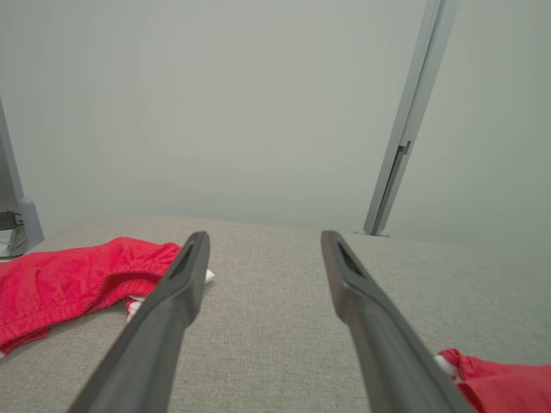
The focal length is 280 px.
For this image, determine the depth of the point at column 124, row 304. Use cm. 28.0 cm
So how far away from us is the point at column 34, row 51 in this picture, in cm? 61.4 cm
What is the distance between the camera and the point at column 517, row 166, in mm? 752 mm
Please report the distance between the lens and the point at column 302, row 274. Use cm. 36.1 cm
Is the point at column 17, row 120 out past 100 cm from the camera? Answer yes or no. no
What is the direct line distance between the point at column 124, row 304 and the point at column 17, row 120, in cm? 69.6 cm
